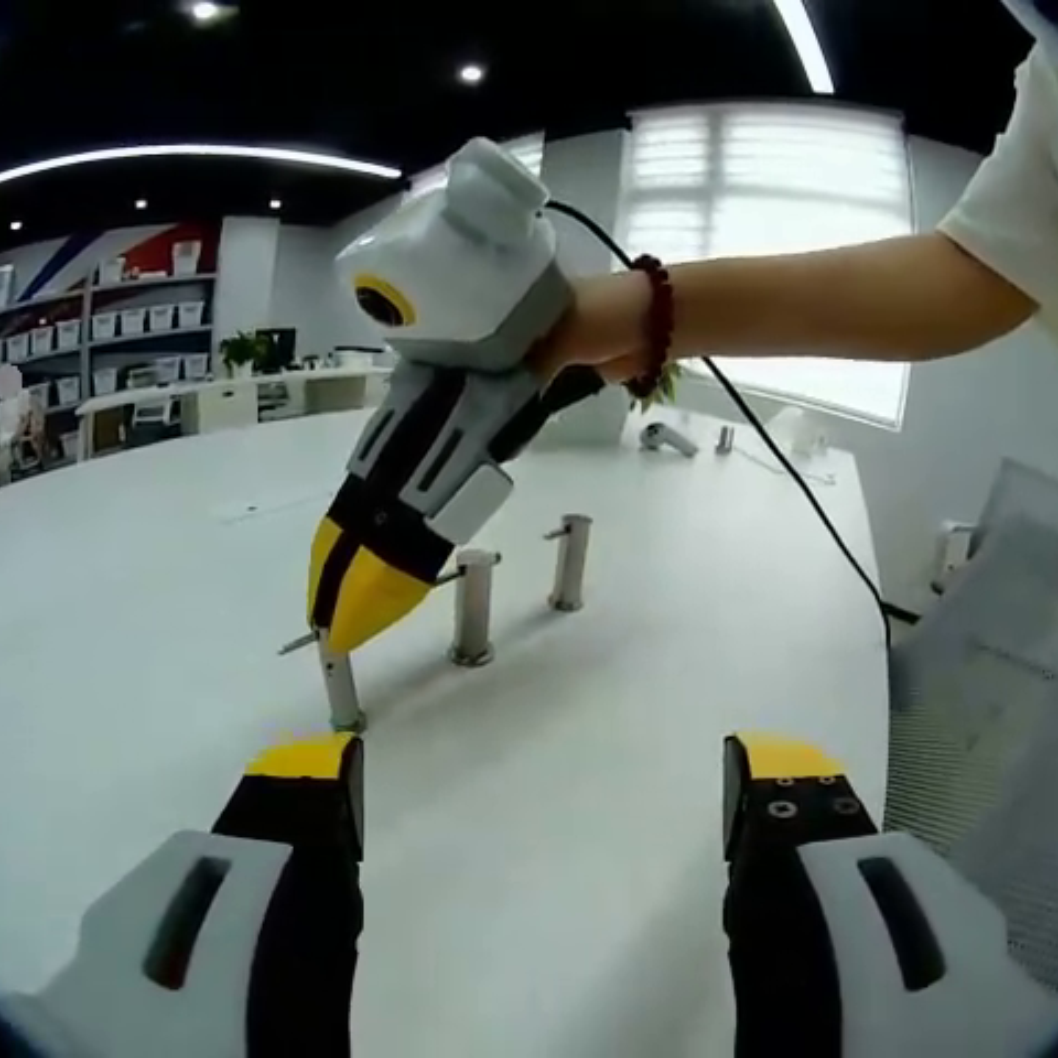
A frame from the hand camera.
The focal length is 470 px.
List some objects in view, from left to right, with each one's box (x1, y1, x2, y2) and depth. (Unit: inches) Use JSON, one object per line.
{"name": "white storage bin", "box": [172, 240, 201, 276], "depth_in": 119.5}
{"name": "green potted plant", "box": [220, 331, 269, 377], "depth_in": 102.2}
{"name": "metal cylinder post", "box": [317, 637, 366, 732], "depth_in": 7.6}
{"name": "white window blind", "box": [410, 132, 544, 196], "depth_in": 102.0}
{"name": "metal cylinder post", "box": [450, 551, 498, 668], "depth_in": 10.1}
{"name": "metal cylinder post", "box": [549, 514, 593, 613], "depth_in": 12.8}

